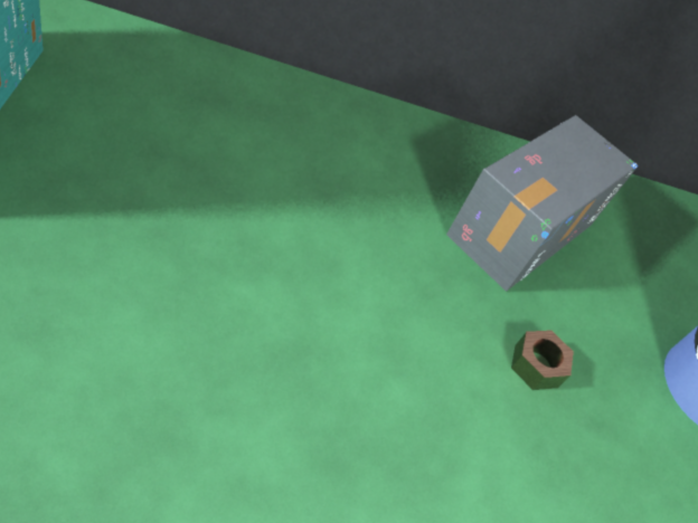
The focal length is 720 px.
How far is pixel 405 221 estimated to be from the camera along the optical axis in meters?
0.61

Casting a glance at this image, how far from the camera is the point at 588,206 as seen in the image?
1.885 feet

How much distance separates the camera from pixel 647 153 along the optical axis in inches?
39.80

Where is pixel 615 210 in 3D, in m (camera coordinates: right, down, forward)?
(0.257, -0.049, 0.692)

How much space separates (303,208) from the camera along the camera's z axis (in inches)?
23.24

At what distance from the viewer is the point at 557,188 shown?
1.836 ft

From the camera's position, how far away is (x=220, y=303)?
1.692ft

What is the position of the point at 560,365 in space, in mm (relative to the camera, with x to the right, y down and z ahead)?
(156, 77, 534)

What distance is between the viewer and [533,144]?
1.920 ft

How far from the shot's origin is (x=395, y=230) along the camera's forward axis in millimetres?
602

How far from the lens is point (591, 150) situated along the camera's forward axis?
1.973 feet

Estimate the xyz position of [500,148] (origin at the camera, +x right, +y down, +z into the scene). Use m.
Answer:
(0.148, -0.111, 0.705)
